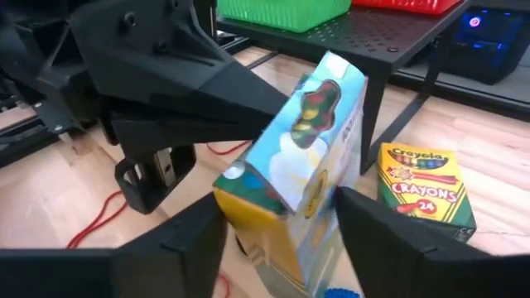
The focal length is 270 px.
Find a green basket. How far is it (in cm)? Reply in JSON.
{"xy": [295, 16], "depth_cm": 25.1}
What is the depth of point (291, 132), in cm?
7.8
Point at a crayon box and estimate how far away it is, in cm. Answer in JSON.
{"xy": [422, 189], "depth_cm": 24.7}
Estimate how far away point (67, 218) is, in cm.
29.3
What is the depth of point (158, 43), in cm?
10.9
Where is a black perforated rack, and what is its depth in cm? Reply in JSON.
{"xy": [378, 37], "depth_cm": 24.3}
